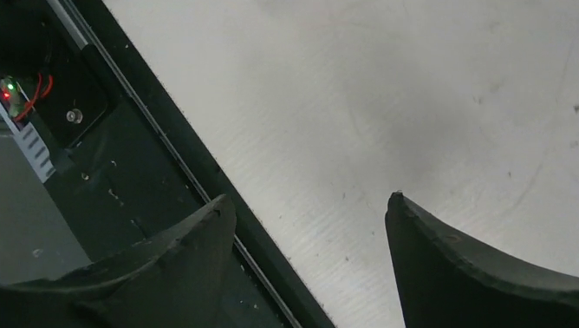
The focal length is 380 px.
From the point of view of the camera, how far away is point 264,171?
1.004 ft

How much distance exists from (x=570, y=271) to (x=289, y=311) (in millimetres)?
208

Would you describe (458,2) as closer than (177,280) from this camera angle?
No

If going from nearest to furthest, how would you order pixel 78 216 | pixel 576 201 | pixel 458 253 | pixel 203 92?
pixel 458 253 → pixel 576 201 → pixel 203 92 → pixel 78 216

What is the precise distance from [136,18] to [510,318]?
14.21 inches

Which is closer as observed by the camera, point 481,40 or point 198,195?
point 481,40

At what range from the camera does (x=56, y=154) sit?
37.0cm

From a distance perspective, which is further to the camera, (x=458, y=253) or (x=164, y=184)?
(x=164, y=184)

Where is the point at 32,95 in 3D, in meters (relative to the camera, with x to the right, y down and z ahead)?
(-0.242, -0.065, 0.366)

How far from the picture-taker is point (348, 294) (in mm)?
290

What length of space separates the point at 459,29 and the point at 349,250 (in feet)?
0.592

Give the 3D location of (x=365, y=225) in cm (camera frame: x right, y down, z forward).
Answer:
(5.8, 4.6, 28.3)

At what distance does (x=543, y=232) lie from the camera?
0.245m

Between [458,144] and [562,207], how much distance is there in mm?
80

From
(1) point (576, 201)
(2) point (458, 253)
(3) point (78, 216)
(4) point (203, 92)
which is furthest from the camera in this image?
(3) point (78, 216)

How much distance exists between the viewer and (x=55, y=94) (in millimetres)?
359

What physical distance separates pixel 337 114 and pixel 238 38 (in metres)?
0.104

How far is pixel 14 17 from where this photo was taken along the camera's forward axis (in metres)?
0.331

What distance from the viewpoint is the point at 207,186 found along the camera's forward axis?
1.075 ft

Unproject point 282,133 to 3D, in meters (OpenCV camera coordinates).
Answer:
(-0.005, -0.025, 0.300)

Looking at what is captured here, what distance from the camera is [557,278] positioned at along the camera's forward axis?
0.071 metres

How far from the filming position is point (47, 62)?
0.356 metres

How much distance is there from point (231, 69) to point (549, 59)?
0.233m
